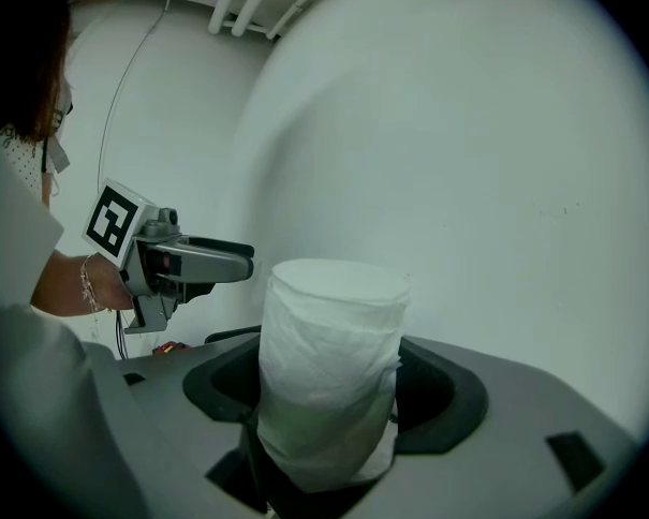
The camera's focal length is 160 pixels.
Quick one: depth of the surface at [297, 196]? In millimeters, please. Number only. 212
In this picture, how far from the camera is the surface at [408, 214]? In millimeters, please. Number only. 108
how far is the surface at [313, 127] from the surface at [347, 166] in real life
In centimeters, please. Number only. 11.1
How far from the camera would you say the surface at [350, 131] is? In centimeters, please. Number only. 14.5
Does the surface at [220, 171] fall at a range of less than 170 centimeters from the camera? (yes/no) yes
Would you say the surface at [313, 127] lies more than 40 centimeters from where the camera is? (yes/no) no
